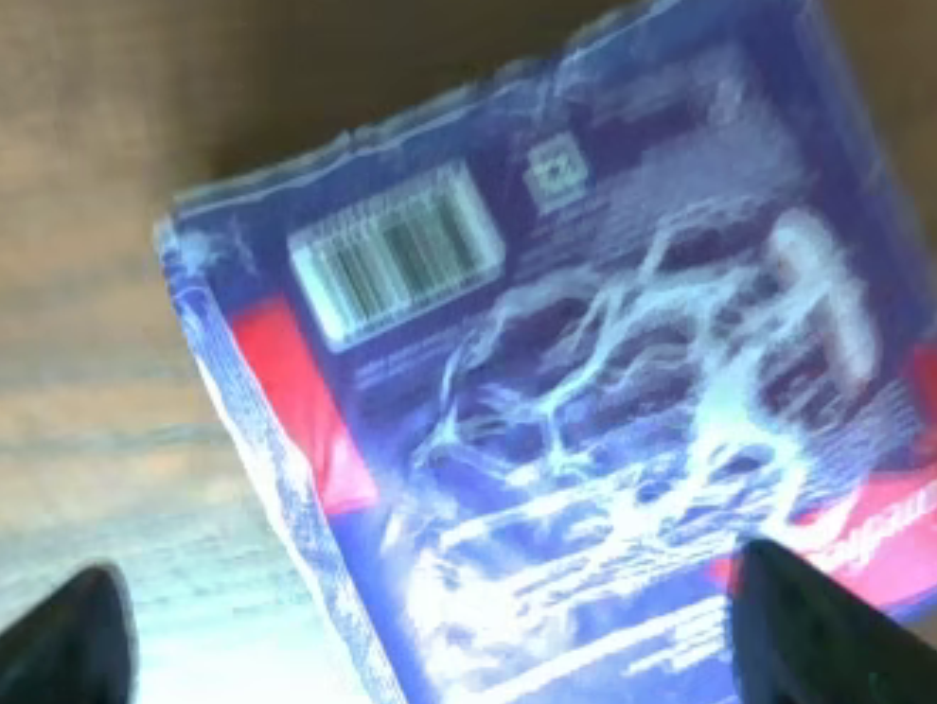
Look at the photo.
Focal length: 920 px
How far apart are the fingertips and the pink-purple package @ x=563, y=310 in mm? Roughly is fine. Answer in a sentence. The distance from the fingertips to the pink-purple package is 75 millimeters.
